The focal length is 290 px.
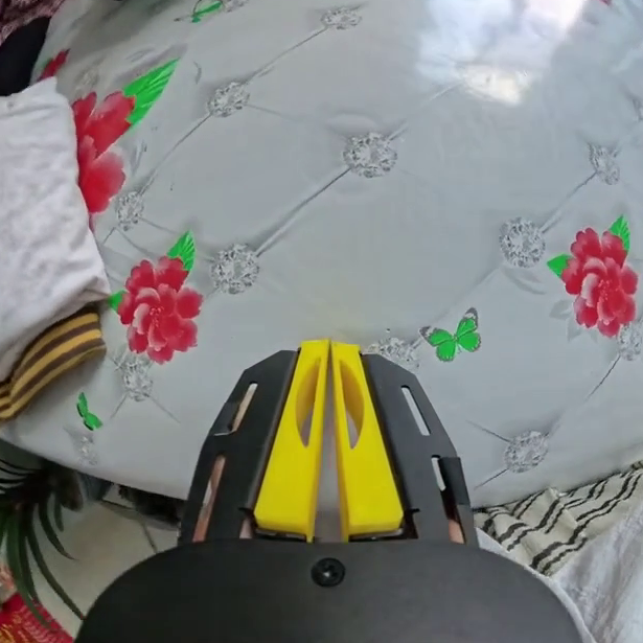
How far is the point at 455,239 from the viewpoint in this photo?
7.43 inches

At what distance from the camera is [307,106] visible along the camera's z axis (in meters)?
0.198

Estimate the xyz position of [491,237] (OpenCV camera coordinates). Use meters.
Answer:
(0.120, -0.062, 0.184)

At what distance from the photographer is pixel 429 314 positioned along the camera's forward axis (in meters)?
0.193

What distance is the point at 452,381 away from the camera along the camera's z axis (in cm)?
19.0

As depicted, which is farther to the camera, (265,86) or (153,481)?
(153,481)

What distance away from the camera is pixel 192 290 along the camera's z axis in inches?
8.65

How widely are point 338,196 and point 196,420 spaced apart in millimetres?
205

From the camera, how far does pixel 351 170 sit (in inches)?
7.76

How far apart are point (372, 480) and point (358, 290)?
148 mm

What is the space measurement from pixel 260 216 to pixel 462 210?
14.6 centimetres

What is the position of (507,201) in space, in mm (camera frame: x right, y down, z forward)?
(135, -91, 181)

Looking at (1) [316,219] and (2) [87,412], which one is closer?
(1) [316,219]

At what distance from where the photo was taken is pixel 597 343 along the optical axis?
0.171m

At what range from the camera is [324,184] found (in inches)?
7.90

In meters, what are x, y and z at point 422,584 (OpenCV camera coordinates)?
(0.019, 0.049, 0.039)

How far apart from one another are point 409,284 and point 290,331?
8.9cm

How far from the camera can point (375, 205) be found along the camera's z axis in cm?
19.6

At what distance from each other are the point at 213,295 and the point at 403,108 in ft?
0.671

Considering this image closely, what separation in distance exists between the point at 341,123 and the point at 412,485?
0.761 ft
